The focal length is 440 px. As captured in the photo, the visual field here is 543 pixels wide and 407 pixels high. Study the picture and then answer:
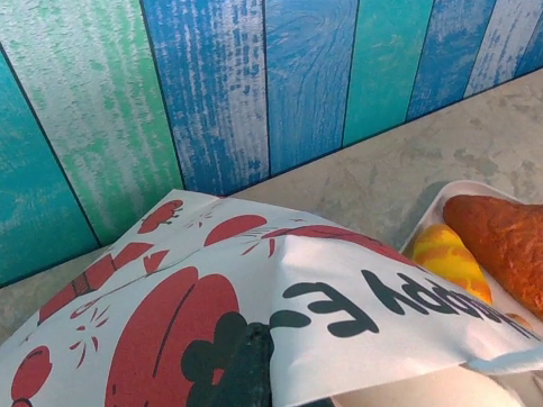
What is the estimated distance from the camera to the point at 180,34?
1.076 feet

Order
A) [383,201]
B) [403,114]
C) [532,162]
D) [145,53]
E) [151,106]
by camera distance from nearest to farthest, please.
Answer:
1. [145,53]
2. [151,106]
3. [383,201]
4. [532,162]
5. [403,114]

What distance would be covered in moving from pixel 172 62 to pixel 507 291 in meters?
0.332

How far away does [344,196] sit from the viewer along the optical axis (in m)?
0.445

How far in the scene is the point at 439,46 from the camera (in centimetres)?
48.0

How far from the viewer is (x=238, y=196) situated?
448mm

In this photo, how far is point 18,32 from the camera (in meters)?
0.273

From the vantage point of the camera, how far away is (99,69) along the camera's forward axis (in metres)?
0.315

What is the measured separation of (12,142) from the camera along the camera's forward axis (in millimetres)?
319

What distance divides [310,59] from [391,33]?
0.094 m

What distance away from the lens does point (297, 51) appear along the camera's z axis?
15.41 inches

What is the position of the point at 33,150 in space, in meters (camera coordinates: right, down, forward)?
(-0.183, -0.041, 0.332)

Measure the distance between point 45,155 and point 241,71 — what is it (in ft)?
0.569

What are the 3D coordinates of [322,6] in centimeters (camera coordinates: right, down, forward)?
(4.3, -16.9, 37.2)

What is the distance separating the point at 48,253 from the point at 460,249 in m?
0.364

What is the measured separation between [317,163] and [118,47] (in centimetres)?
23.9

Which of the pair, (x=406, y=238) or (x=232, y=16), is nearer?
(x=232, y=16)

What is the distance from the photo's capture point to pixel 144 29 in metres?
0.312

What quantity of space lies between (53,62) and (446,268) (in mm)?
326

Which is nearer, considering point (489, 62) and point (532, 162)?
point (532, 162)

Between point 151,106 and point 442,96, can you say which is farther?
point 442,96

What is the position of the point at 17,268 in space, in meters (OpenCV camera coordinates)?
(-0.233, 0.059, 0.398)

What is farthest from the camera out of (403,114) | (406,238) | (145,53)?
(403,114)
